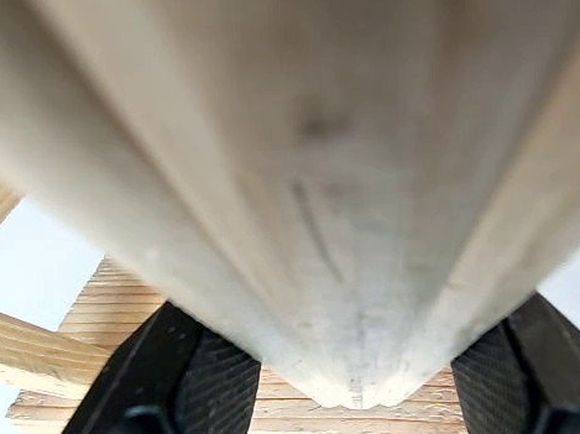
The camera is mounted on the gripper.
Input: Depth reading at the surface at x=251, y=356?
Output: Estimated at 7.8 cm.
Input: Which is closest to the camera between the surface at x=4, y=58 and the surface at x=381, y=346?
Output: Should be the surface at x=4, y=58.
Input: how far away is the surface at x=179, y=334 from the camera in this shot
Output: 6.6 cm, roughly.
Input: What's the as-the-crow-flies distance from the surface at x=251, y=356 to the surface at x=4, y=58?
Output: ~6.1 cm
